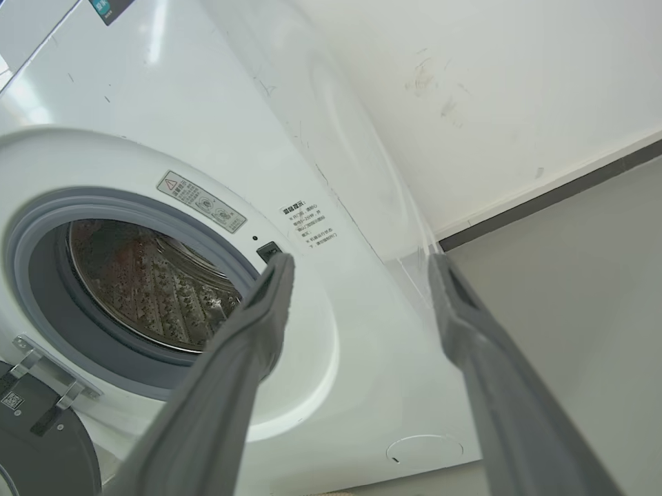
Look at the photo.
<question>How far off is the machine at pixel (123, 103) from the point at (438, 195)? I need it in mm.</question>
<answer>777 millimetres or so.</answer>
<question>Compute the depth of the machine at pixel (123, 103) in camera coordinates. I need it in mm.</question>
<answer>271 millimetres from the camera.</answer>
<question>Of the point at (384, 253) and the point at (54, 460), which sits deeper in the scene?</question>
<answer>The point at (54, 460) is deeper.</answer>
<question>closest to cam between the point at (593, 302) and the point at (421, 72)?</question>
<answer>Looks like the point at (593, 302).</answer>
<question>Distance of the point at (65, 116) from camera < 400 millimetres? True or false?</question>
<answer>True</answer>
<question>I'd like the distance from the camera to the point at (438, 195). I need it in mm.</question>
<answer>Estimated at 901 millimetres.</answer>
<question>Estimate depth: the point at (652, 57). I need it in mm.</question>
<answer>That's 648 millimetres.</answer>
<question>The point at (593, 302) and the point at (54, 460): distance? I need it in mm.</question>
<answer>908 millimetres</answer>
